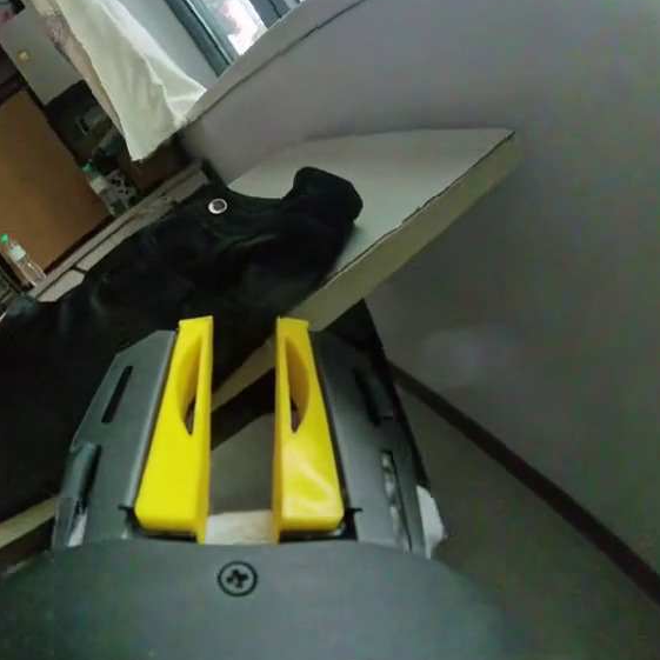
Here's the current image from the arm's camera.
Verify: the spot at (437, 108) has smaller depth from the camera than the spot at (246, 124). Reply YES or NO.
YES

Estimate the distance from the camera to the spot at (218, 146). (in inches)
37.6

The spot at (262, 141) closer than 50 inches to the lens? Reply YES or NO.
YES

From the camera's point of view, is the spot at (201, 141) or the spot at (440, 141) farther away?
spot at (201, 141)

